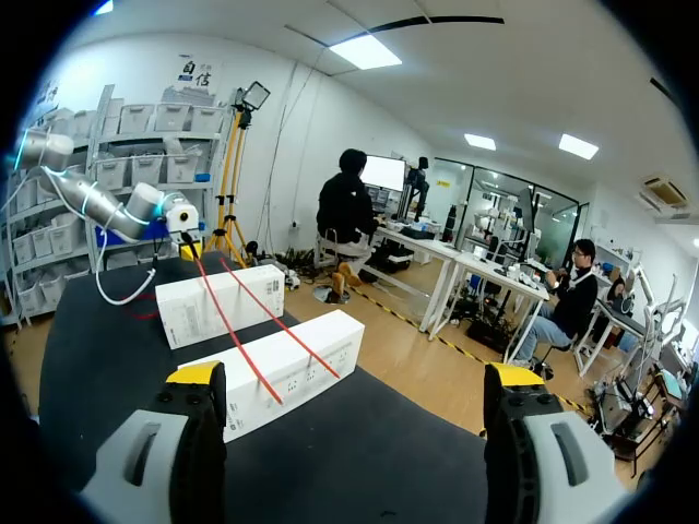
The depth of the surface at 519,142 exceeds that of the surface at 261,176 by forty-one centimetres.
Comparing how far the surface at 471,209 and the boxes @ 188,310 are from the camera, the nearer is the boxes @ 188,310.
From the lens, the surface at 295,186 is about two hundred seventy-six centimetres away.
